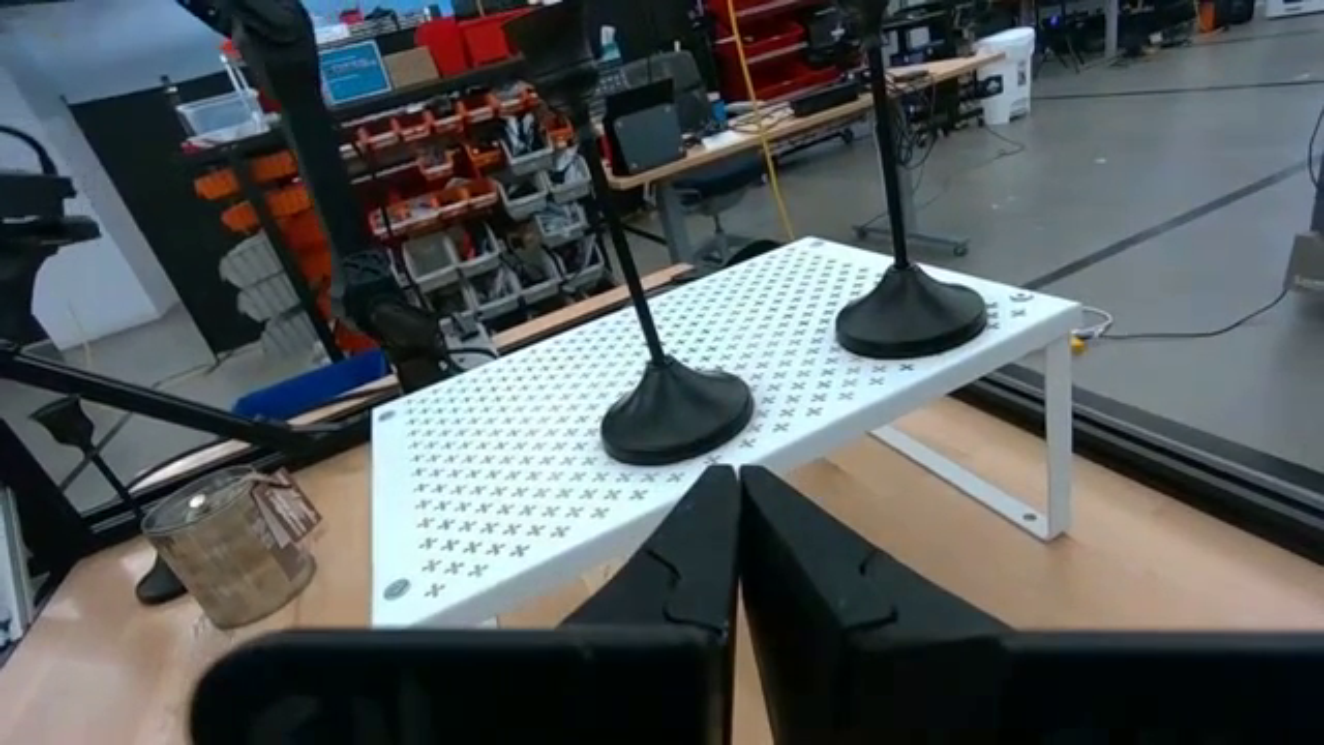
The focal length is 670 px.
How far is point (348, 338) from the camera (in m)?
2.654
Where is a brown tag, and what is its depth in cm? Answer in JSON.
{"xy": [292, 516], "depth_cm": 49.5}
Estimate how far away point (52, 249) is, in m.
0.543
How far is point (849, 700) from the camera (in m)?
0.057
